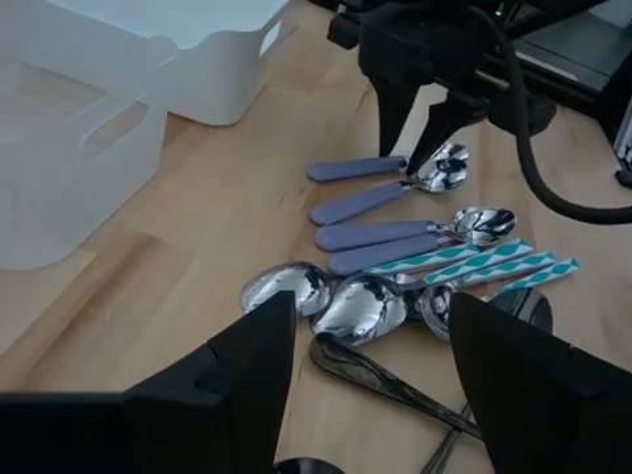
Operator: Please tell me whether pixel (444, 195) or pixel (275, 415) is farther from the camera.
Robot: Pixel (444, 195)
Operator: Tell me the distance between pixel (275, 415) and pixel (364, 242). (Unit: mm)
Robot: 208 mm
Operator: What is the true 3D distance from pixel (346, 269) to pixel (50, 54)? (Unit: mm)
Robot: 278 mm
